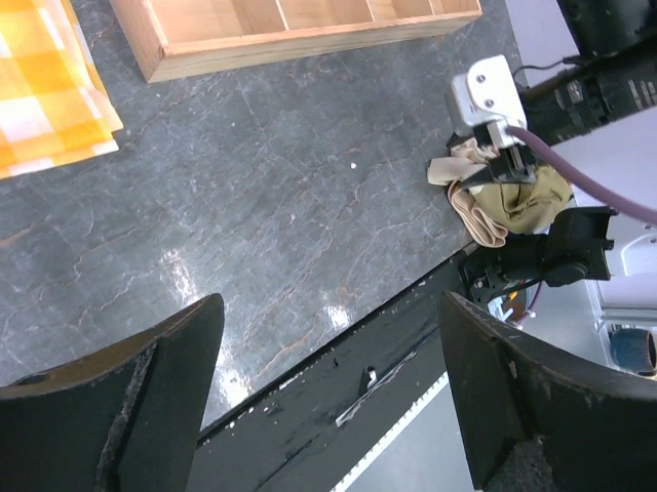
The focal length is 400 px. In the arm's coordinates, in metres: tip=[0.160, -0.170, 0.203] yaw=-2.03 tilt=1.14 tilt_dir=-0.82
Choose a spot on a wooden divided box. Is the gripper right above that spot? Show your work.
Wooden divided box: at (206, 41)
Spot straight below the gripper: (175, 300)
Gap right in the image ≈ -0.003 m
Gap up in the image ≈ 0.184 m
Image right, in the arm's axes = (cos(yaw), sin(yaw)) = (cos(-2.03), sin(-2.03)) = (-0.443, -0.896)
Image up, in the arm's axes = (-sin(yaw), cos(yaw)) = (0.896, -0.443)
Move = gap right × image right + gap up × image up = -0.003 × (-0.443, -0.896) + 0.184 × (0.896, -0.443) = (0.166, -0.079) m
New position = tip + move = (0.160, -0.170) + (0.166, -0.079) = (0.326, -0.249) m
Distance to move = √(0.166² + (-0.079)²) = 0.184 m
Lined up (within 0.02 m)? 0.184 ≥ 0.02, so no
